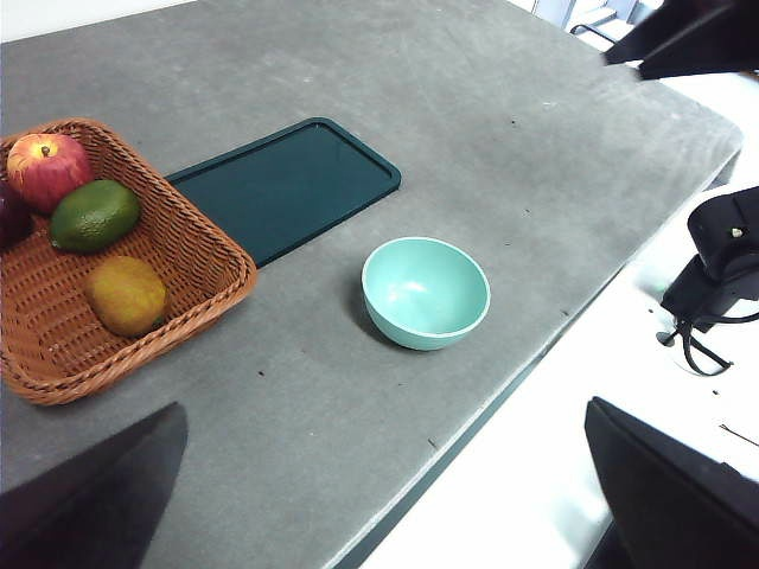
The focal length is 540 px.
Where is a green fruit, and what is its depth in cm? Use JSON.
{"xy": [96, 213], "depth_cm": 47.9}
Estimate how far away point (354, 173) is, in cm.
66.2
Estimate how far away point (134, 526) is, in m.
0.102
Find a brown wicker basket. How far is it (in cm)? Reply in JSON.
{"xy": [179, 254], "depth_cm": 50.3}
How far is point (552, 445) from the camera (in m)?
0.469
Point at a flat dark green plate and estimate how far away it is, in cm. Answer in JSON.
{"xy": [286, 189], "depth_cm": 62.3}
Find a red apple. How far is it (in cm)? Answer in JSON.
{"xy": [48, 170], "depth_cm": 48.1}
